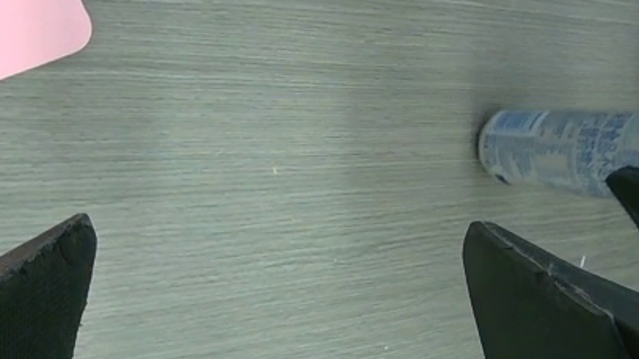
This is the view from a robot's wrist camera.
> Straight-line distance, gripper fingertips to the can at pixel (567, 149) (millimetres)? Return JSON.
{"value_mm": 257}
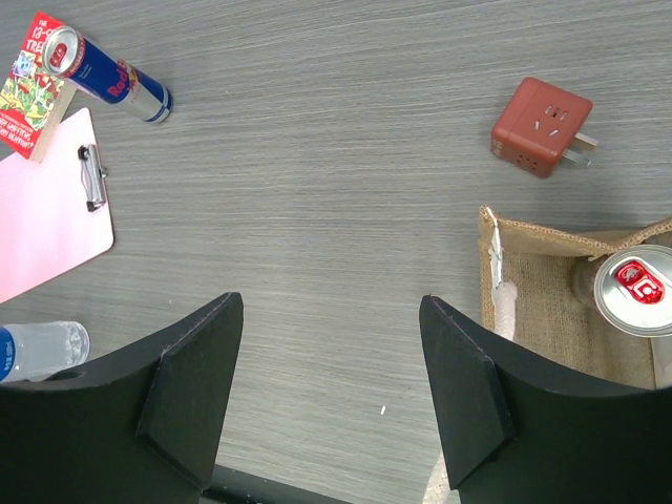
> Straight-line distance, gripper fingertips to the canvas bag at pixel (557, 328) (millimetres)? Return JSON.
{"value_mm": 281}
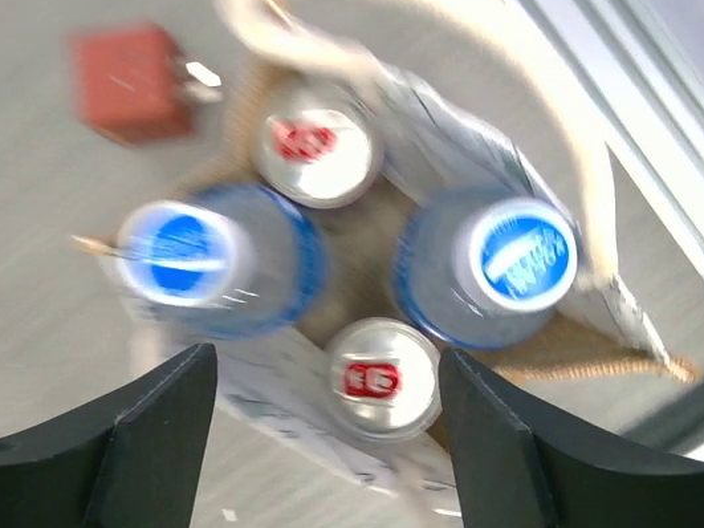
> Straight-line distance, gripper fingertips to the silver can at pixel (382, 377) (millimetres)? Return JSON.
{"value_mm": 74}
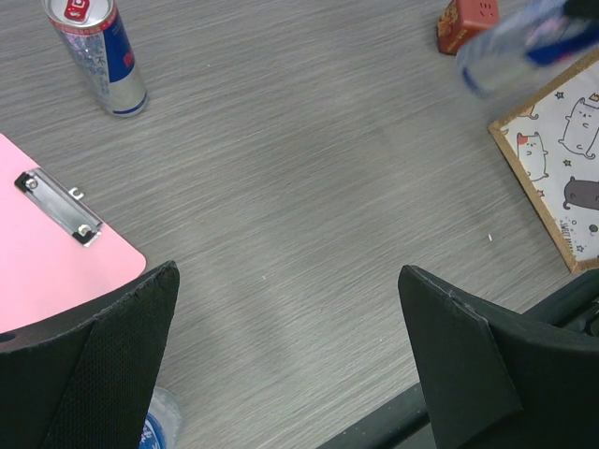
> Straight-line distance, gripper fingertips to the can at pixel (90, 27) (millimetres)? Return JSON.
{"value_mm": 277}
